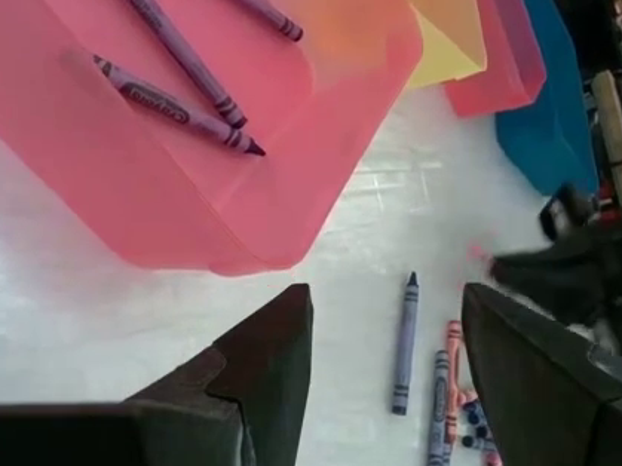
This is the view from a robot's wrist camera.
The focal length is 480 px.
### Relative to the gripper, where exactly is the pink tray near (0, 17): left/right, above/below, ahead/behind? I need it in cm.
Left 8.7 centimetres, up 6.3 centimetres, forward 1.9 centimetres

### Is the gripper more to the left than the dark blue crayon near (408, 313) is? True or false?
True

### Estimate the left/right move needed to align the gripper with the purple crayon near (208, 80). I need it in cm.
Left 6.8 centimetres

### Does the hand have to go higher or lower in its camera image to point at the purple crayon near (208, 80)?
Up

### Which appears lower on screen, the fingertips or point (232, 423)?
Point (232, 423)

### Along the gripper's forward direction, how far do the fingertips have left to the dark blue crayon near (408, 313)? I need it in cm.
~17.9 centimetres

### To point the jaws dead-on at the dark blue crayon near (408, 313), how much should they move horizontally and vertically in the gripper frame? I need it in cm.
Right 3.2 centimetres, down 10.7 centimetres

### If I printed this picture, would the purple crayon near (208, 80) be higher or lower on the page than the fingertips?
Higher

